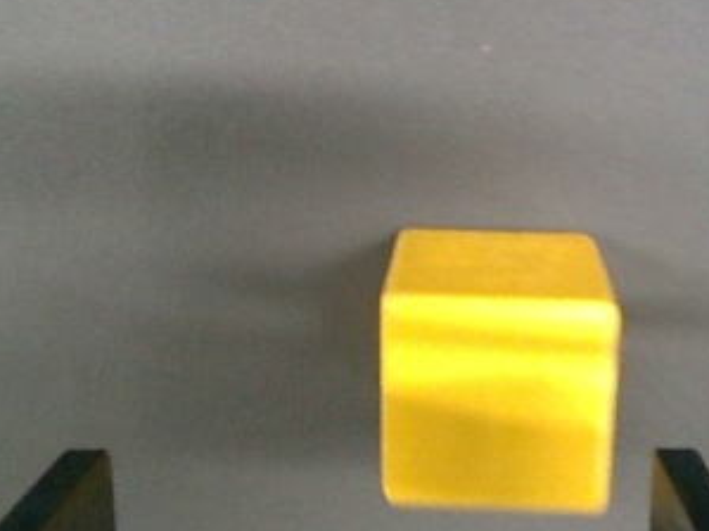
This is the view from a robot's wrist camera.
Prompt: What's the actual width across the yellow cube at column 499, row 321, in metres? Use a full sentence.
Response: The yellow cube at column 499, row 321 has a width of 0.05 m.

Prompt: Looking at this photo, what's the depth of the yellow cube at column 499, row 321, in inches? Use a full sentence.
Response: From where the picture was taken, the yellow cube at column 499, row 321 is about 7 in away.

